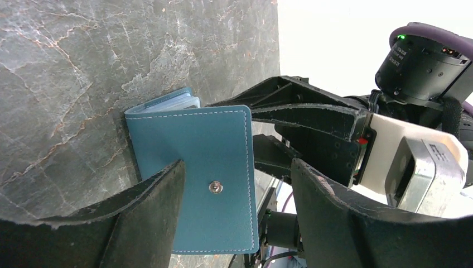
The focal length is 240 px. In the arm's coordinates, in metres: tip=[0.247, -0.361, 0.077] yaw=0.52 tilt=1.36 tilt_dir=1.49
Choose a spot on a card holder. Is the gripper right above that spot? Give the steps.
Card holder: pixel (202, 136)
Spot straight below the gripper: (147, 163)
Gap right in the picture ≈ -0.011 m (measured parallel to the ground, though from here the point appears right of the landing spot)
Gap up in the picture ≈ 0.018 m
Picture right, in the arm's axes = (cos(yaw), sin(yaw)) = (cos(0.52), sin(0.52)) = (0.868, 0.497)
Picture up, in the arm's axes = (-sin(yaw), cos(yaw)) = (-0.497, 0.868)
Move = gap right * picture right + gap up * picture up = -0.011 * (0.868, 0.497) + 0.018 * (-0.497, 0.868) = (-0.018, 0.010) m
Goal = tip + move = (0.247, -0.361) + (-0.018, 0.010) = (0.229, -0.351) m
Length of the move = sqrt((-0.018)^2 + 0.010^2) = 0.021 m
Lined up (within 0.02 m)? 0.021 >= 0.02, so no
